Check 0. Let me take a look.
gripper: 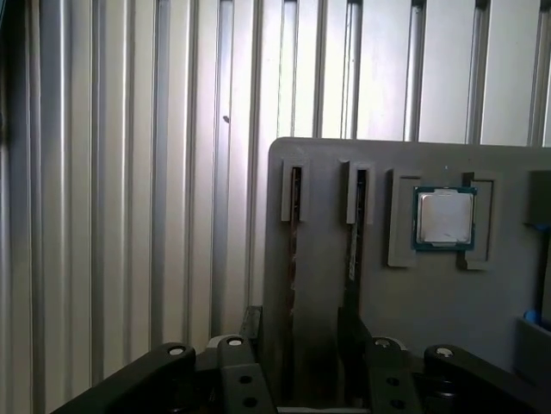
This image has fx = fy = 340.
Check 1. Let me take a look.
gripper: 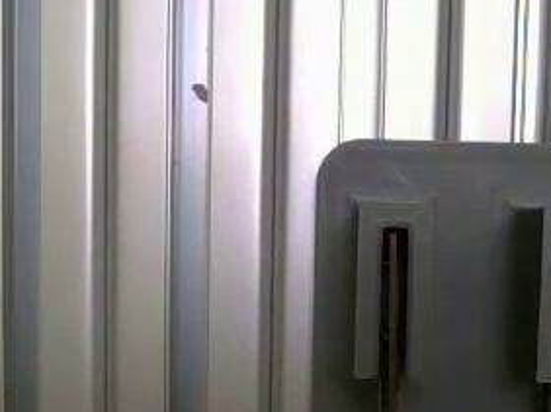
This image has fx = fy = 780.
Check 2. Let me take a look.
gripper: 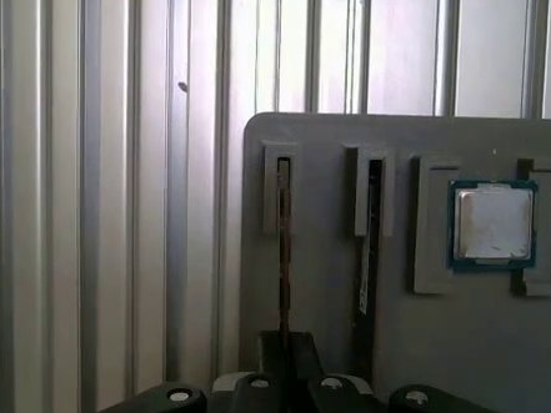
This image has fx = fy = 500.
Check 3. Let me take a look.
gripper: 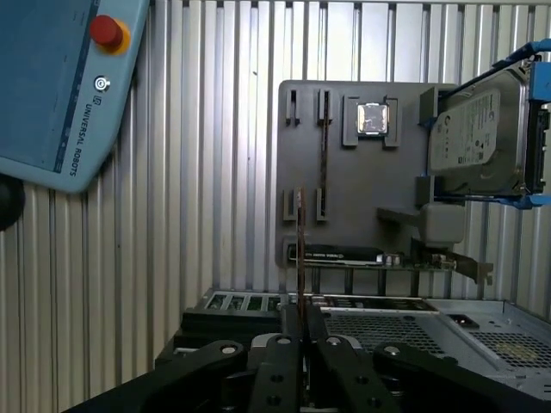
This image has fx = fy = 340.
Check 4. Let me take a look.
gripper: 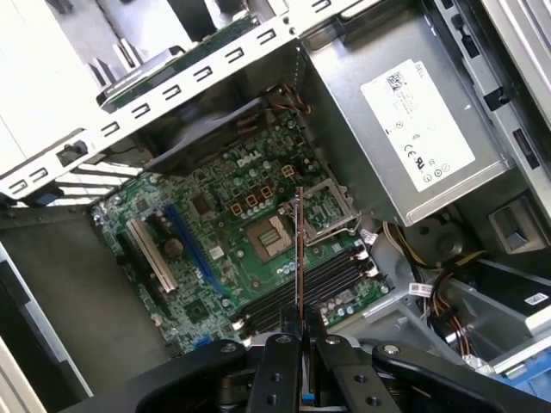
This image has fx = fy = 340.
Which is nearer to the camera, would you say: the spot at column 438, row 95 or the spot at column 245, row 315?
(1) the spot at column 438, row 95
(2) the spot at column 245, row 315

(1)

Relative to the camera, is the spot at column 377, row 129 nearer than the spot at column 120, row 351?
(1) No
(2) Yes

(2)

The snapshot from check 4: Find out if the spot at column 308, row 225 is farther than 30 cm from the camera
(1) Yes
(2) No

(1)

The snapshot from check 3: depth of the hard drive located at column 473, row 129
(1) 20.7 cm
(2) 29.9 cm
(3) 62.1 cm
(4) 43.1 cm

(2)

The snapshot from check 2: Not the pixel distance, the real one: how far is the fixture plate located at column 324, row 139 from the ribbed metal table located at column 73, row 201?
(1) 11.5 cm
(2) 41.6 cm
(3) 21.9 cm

(1)

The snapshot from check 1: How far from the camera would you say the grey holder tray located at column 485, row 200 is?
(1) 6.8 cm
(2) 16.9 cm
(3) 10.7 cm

(2)

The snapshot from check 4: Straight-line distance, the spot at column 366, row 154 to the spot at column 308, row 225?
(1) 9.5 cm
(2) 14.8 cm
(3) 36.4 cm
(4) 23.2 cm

(2)

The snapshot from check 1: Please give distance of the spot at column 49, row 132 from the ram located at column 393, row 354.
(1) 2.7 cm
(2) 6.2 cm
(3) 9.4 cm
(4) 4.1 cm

(3)

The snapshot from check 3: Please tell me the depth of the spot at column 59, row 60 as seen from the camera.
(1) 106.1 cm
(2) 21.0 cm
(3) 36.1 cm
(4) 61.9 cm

(3)

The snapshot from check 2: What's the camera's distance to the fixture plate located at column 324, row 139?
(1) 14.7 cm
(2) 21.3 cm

(2)

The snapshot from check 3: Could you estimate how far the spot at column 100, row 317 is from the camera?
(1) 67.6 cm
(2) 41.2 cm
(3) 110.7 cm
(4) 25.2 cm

(2)

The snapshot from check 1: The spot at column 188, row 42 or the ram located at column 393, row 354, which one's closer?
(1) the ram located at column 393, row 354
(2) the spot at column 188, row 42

(1)

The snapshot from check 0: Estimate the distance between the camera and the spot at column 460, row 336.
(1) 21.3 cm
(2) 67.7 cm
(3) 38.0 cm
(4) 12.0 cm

(1)

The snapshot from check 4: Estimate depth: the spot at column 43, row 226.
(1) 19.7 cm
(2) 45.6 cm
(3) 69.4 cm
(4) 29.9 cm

(4)

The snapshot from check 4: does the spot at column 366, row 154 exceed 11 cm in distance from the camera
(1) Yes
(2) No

(1)

